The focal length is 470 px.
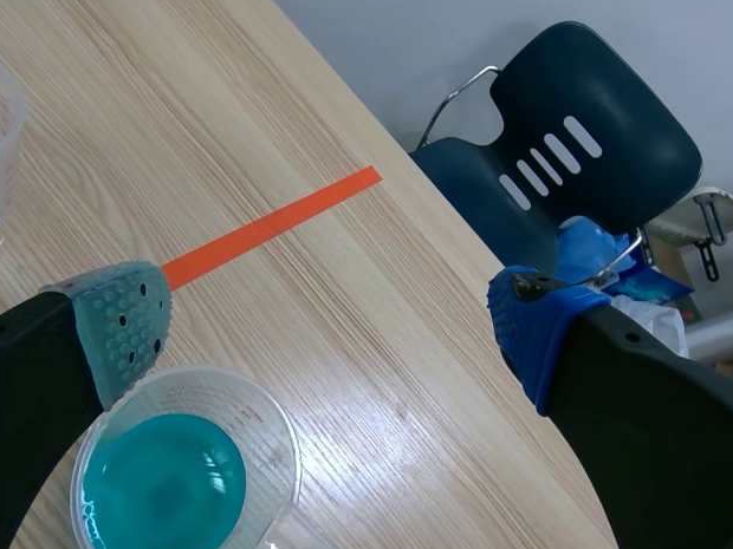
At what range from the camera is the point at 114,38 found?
0.39m

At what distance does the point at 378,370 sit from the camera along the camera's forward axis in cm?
36.7

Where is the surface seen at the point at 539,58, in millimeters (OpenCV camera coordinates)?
(361, -452, 948)

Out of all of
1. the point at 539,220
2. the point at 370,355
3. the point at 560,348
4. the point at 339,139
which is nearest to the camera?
the point at 560,348

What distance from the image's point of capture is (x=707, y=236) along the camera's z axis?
6.569ft

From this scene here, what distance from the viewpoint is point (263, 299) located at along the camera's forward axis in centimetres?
34.6

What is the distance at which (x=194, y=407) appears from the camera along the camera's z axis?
0.23 meters

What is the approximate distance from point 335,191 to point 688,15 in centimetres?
109.9

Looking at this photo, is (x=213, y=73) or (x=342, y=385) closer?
(x=342, y=385)

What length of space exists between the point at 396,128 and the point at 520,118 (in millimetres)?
344

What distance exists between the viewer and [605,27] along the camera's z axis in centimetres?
104.0

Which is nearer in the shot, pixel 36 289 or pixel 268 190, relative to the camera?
pixel 36 289

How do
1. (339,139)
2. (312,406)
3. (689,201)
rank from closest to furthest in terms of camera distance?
(312,406) → (339,139) → (689,201)

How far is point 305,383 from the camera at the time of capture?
331 millimetres

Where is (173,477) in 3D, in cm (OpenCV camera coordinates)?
(-9.8, 10.3, 23.4)

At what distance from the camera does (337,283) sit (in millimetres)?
386

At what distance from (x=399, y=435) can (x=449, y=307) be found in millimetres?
138

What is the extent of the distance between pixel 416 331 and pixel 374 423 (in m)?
0.09

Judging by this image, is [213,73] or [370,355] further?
[213,73]

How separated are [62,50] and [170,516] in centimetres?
35.3

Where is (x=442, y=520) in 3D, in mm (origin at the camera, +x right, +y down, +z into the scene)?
(55, 178, 334)

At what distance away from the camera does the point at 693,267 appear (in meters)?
2.17

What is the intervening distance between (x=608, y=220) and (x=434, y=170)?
16.48 inches
